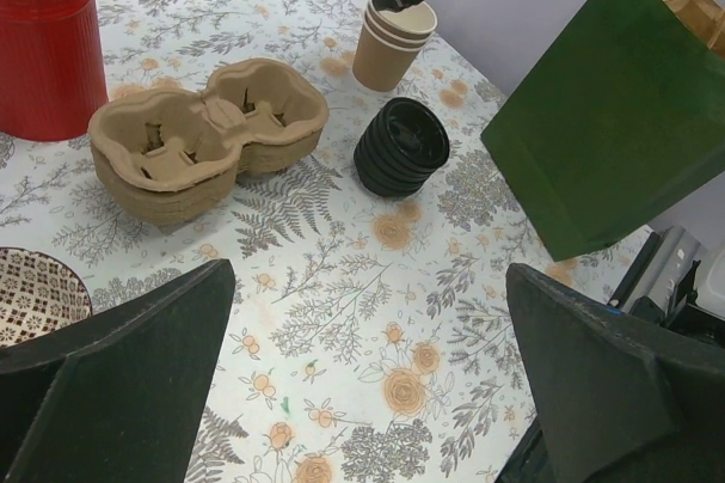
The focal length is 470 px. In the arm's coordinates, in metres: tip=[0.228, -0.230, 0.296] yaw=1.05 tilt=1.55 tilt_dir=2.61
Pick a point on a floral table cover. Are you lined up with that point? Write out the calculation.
Floral table cover: at (370, 379)
Spot straight below the gripper: (241, 452)
Gap right in the image ≈ 0.101 m
Gap up in the image ≈ 0.069 m
Image right, in the arm's axes = (cos(yaw), sin(yaw)) = (cos(1.05), sin(1.05)) = (0.498, 0.867)
Image up, in the arm's axes = (-sin(yaw), cos(yaw)) = (-0.867, 0.498)
Move = gap right × image right + gap up × image up = 0.101 × (0.498, 0.867) + 0.069 × (-0.867, 0.498) = (-0.010, 0.122) m
Target = tip + move = (0.228, -0.230) + (-0.010, 0.122) = (0.218, -0.108) m
Distance to move = √((-0.010)² + 0.122²) = 0.122 m
Lined up (within 0.02 m)? 0.122 ≥ 0.02, so no
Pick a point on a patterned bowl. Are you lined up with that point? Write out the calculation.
Patterned bowl: at (43, 295)
Spot straight below the gripper: (241, 452)
Gap right in the image ≈ -0.163 m
Gap up in the image ≈ 0.085 m
Image right, in the arm's axes = (cos(yaw), sin(yaw)) = (cos(1.05), sin(1.05)) = (0.498, 0.867)
Image up, in the arm's axes = (-sin(yaw), cos(yaw)) = (-0.867, 0.498)
Move = gap right × image right + gap up × image up = -0.163 × (0.498, 0.867) + 0.085 × (-0.867, 0.498) = (-0.155, -0.099) m
Target = tip + move = (0.228, -0.230) + (-0.155, -0.099) = (0.073, -0.329) m
Distance to move = √((-0.155)² + (-0.099)²) = 0.184 m
Lined up (within 0.02 m)? 0.184 ≥ 0.02, so no
